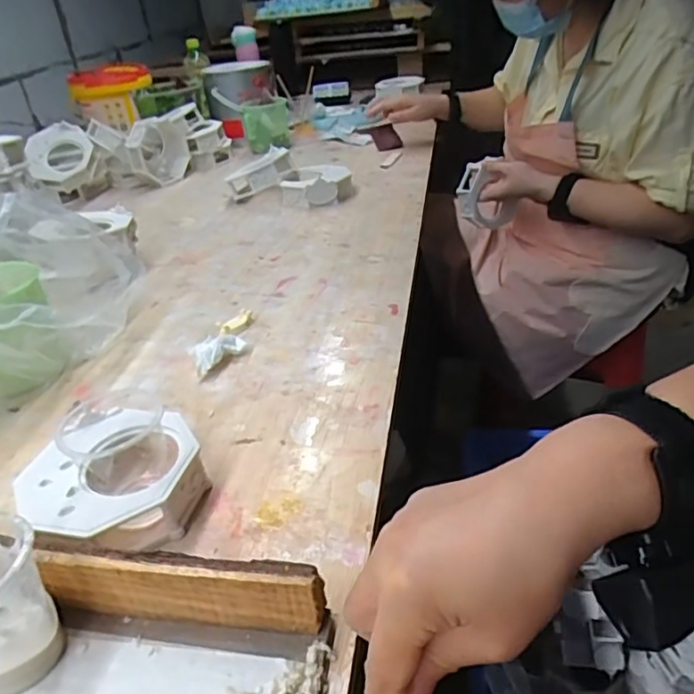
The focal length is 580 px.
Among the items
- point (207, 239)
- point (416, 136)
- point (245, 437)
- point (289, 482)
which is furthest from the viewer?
point (416, 136)

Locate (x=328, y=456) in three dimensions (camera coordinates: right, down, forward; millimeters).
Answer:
(-14, 82, 437)

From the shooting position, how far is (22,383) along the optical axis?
0.52 meters

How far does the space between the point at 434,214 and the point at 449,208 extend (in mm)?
48

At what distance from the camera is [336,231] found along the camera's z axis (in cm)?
83.1

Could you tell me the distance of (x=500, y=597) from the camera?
225 mm

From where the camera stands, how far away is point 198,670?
301mm

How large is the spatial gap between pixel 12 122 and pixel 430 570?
1.68 meters

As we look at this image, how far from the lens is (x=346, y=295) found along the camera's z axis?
65.6 cm

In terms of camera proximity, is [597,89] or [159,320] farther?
[597,89]

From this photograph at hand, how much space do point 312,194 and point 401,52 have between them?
104.0cm

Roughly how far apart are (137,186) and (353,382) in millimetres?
783

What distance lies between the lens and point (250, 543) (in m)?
0.37

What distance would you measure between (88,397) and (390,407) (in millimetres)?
277

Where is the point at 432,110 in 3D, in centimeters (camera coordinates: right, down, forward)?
(16.8, -46.4, 114.5)

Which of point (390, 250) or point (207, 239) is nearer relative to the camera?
point (390, 250)

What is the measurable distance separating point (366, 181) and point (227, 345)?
56.0 cm

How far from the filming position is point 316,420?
0.47 metres

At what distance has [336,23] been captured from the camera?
1.56 meters

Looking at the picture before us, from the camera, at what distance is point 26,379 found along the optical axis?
20.48 inches

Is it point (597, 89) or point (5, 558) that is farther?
point (597, 89)

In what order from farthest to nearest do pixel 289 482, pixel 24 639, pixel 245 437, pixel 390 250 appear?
pixel 390 250, pixel 245 437, pixel 289 482, pixel 24 639

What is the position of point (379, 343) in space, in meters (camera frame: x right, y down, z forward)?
(0.031, -0.004, 0.567)
